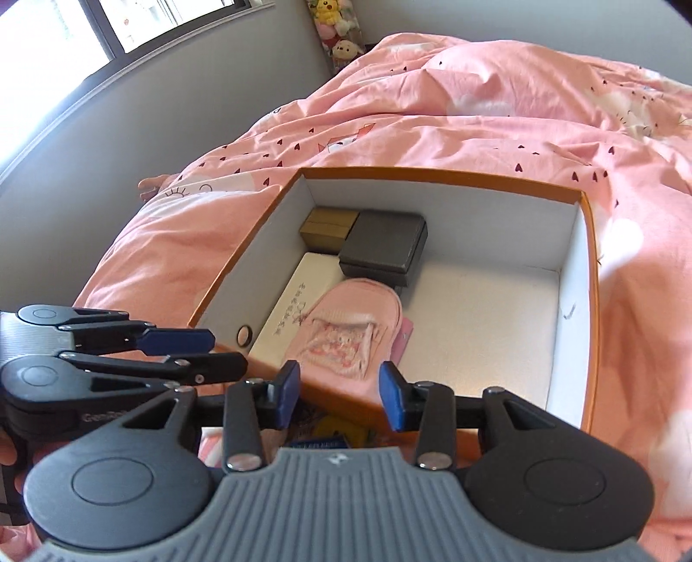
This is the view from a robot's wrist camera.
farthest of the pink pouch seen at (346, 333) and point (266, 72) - point (266, 72)
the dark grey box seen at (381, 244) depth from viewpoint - 12 inches
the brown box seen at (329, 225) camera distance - 14 inches
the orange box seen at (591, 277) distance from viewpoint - 7 inches
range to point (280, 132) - 23 inches
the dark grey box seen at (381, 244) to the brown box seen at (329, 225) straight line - 3 inches
